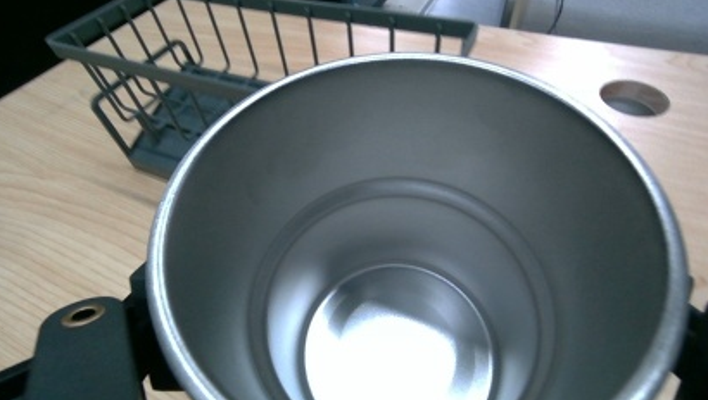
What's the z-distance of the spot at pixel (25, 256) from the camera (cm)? ~25 cm.
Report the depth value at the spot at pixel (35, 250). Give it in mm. ~253 mm.
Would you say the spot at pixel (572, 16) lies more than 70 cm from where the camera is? Yes.
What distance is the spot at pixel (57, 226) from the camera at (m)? ~0.26 m.
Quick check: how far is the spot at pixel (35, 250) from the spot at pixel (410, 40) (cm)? ~36 cm.
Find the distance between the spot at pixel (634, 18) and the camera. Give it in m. ~1.64 m.
